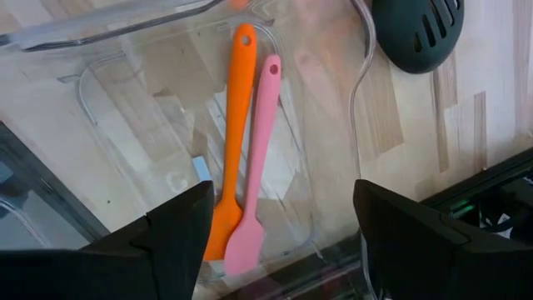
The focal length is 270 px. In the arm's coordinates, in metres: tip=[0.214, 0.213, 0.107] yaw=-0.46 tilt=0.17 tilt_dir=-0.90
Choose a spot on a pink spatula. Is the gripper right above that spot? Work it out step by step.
Pink spatula: pixel (259, 158)
Where the gripper would land: (257, 113)
Offset right in the image ~ 0.003 m
Offset up in the image ~ -0.041 m
Image right, in the arm's axes = (cos(yaw), sin(yaw)) = (cos(-0.46), sin(-0.46)) = (0.896, -0.444)
Image up, in the arm's axes = (-sin(yaw), cos(yaw)) = (0.444, 0.896)
Move = offset right * image right + offset up * image up = 0.003 * (0.896, -0.444) + (-0.041) * (0.444, 0.896) = (-0.016, -0.038) m
New position = tip + move = (0.214, 0.213) + (-0.016, -0.038) = (0.198, 0.175) m
Length of the move = sqrt((-0.016)**2 + (-0.038)**2) = 0.041 m
Lined up (within 0.02 m)? 0.041 >= 0.02, so no
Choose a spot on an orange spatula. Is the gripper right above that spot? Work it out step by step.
Orange spatula: pixel (235, 125)
Where the gripper would land: (257, 113)
Offset right in the image ~ -0.017 m
Offset up in the image ~ -0.009 m
Image right, in the arm's axes = (cos(yaw), sin(yaw)) = (cos(-0.46), sin(-0.46)) = (0.896, -0.444)
Image up, in the arm's axes = (-sin(yaw), cos(yaw)) = (0.444, 0.896)
Move = offset right * image right + offset up * image up = -0.017 * (0.896, -0.444) + (-0.009) * (0.444, 0.896) = (-0.019, -0.001) m
New position = tip + move = (0.214, 0.213) + (-0.019, -0.001) = (0.195, 0.212) m
Length of the move = sqrt((-0.019)**2 + (-0.001)**2) = 0.019 m
Lined up (within 0.02 m)? 0.019 < 0.02, so yes
